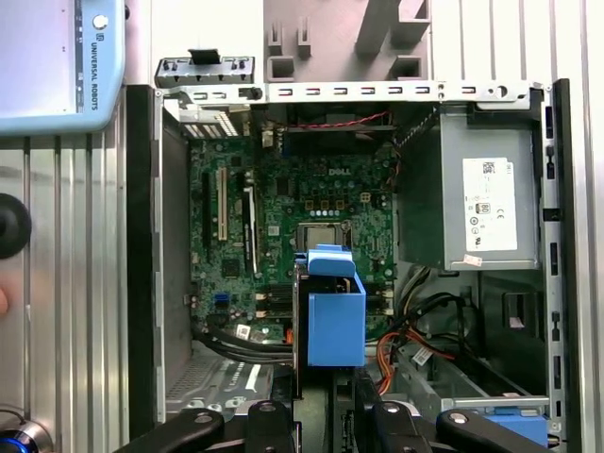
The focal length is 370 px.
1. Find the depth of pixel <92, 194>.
469 millimeters.
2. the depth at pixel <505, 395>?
319 millimeters.
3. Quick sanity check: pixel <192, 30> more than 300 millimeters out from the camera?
Yes.
